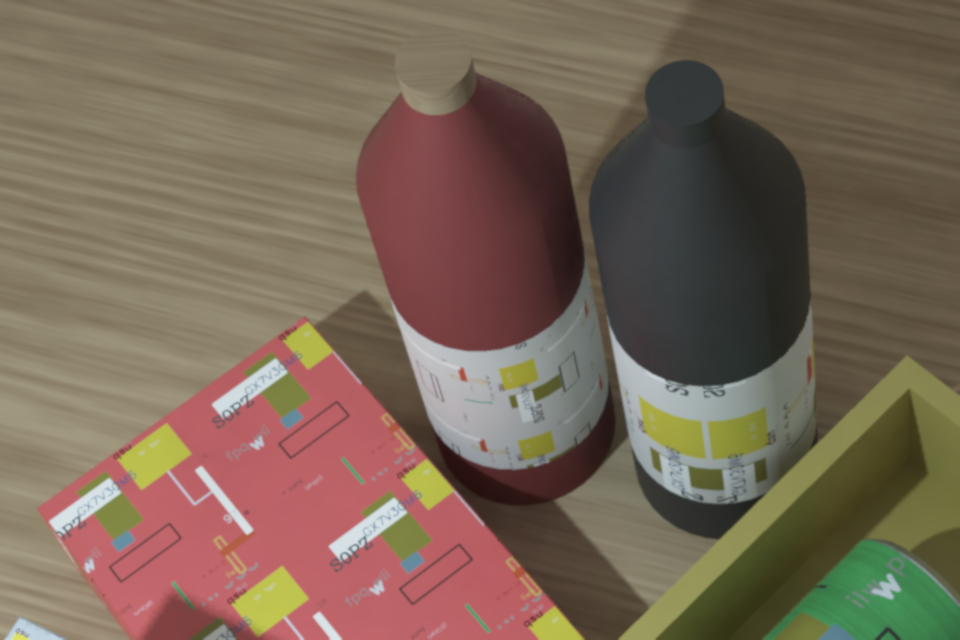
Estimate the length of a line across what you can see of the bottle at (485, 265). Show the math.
Physical size ≈ 8.6 cm
Opposite edges: (390, 296), (581, 236)
Apparent size = √((581 − 390)² + (296 − 236)²) = 200 px
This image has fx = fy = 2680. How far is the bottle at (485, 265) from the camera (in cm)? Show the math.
Depth = focal length × physical size / apparent size = 2680 × 8.6 / 200 = 115.2 cm
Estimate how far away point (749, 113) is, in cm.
138.0
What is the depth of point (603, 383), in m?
1.252
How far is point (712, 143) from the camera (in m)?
1.027
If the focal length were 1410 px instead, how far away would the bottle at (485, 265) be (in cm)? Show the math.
Depth = focal length × physical size / apparent size = 1410 × 8.6 / 200 = 60.6 cm
